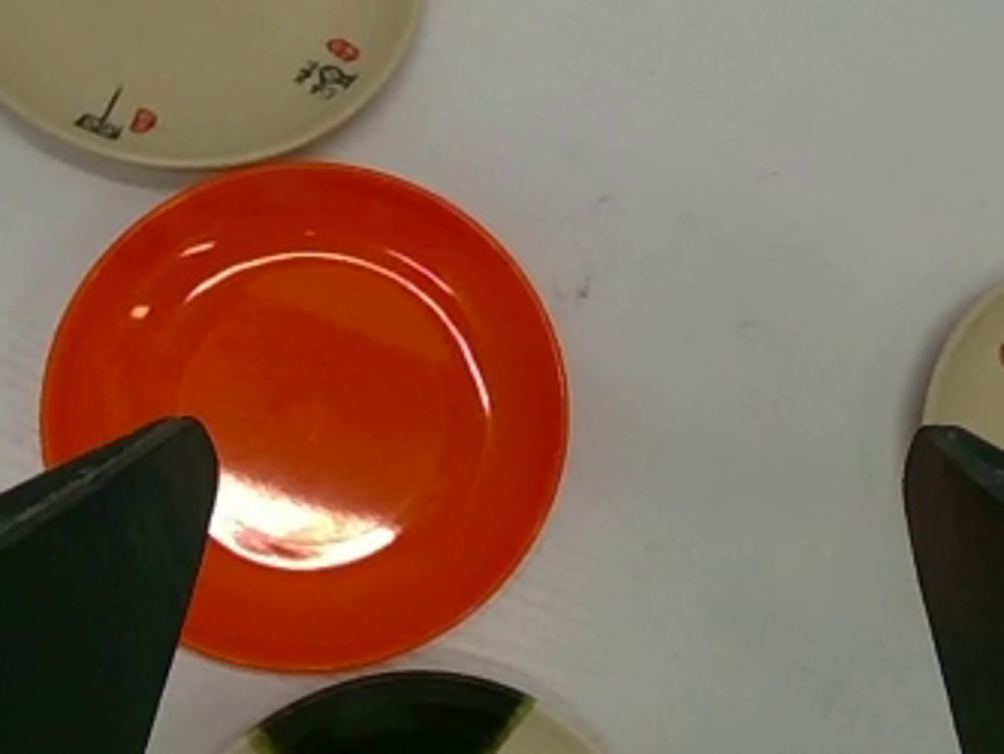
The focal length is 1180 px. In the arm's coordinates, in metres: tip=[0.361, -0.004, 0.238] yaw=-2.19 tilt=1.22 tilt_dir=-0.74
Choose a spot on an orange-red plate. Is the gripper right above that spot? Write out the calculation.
Orange-red plate: pixel (306, 408)
Where the gripper would land: (363, 585)
Error right in the image ≈ -0.020 m
Error up in the image ≈ 0.052 m
Image right, in the arm's axes = (cos(yaw), sin(yaw)) = (cos(-2.19), sin(-2.19)) = (-0.580, -0.814)
Image up, in the arm's axes = (-sin(yaw), cos(yaw)) = (0.814, -0.580)
Move = error right × image right + error up × image up = -0.020 × (-0.580, -0.814) + 0.052 × (0.814, -0.580) = (0.054, -0.014) m
Target = tip + move = (0.361, -0.004) + (0.054, -0.014) = (0.415, -0.018) m
Length of the move = √(0.054² + (-0.014)²) = 0.056 m
Lined up (within 0.02 m)? 0.056 ≥ 0.02, so no
